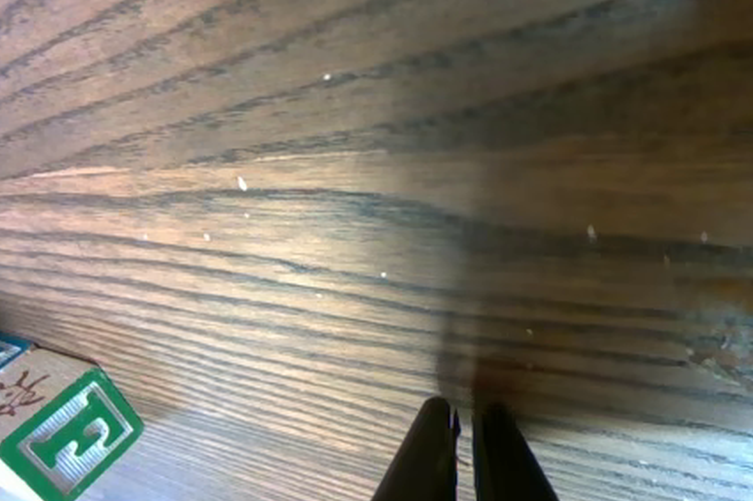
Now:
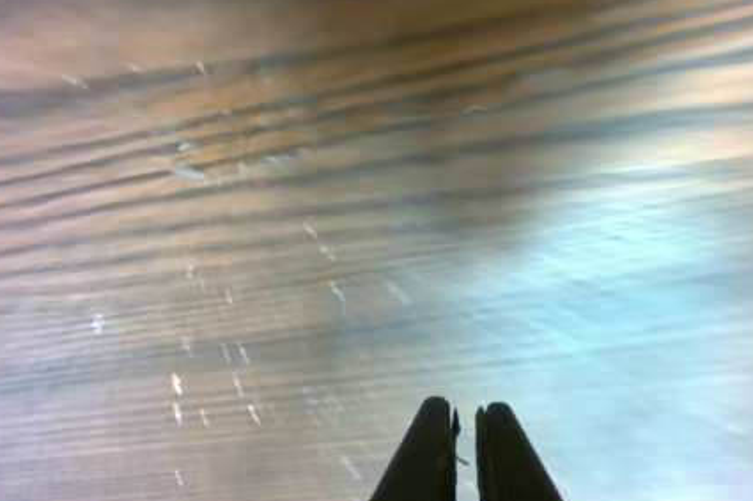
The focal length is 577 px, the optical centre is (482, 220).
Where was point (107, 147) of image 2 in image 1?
[554, 318]
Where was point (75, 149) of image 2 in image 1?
[504, 308]
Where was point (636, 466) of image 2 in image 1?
out of view
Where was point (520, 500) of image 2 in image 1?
on the gripper
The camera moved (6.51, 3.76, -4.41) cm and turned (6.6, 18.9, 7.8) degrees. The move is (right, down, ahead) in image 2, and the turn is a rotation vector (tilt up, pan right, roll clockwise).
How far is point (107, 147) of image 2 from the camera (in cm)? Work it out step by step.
Same point in image 1: (554, 318)
Lens distortion: small
Corrected for the turn = (554, 318) rotated by (-6.6, -18.9, -7.8) degrees = (379, 392)
Parallax in x = 379 - 107 = 272 px
Pixels from centre = 379 - 482 = -103 px
Depth = (focal length · move right - pixels from centre · move ahead) / parallax = (577 · 6.51 - (-103) · (-4.41)) / 272 = (3756.27 - 454.23) / 272 = 3302.04 / 272 = 12.1 cm
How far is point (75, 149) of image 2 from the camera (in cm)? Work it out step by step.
Same point in image 1: (504, 308)
Lens distortion: small
Corrected for the turn = (504, 308) rotated by (-6.6, -18.9, -7.8) degrees = (325, 392)
Parallax in x = 325 - 75 = 250 px
Pixels from centre = 325 - 482 = -157 px
Depth = (focal length · move right - pixels from centre · move ahead) / parallax = (577 · 6.51 - (-157) · (-4.41)) / 250 = (3756.27 - 692.37) / 250 = 3063.9 / 250 = 12.3 cm
